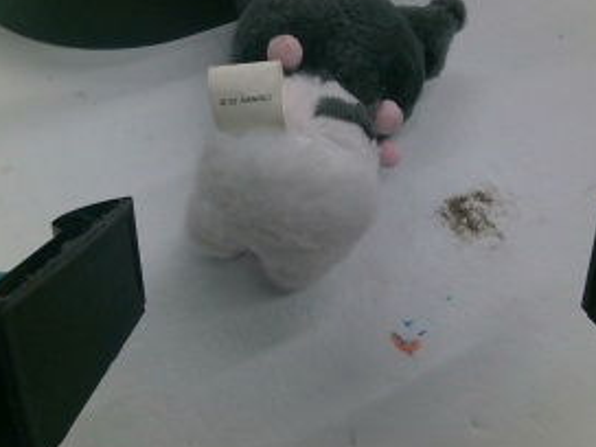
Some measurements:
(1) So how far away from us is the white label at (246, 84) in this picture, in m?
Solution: 0.109
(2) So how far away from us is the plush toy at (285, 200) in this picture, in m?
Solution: 0.109
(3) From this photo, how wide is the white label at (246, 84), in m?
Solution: 0.016
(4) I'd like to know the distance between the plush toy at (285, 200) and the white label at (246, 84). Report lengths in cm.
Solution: 2.8
